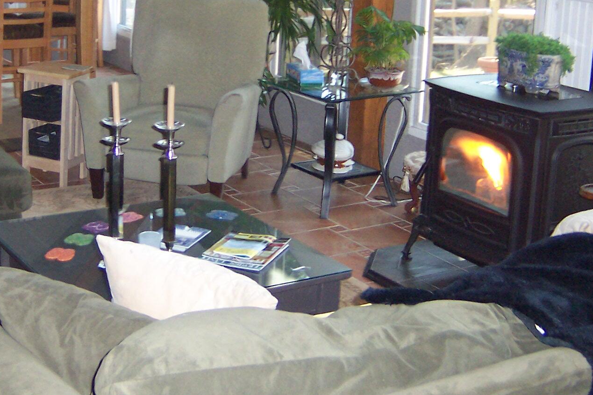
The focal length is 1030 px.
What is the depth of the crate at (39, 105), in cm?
541.2
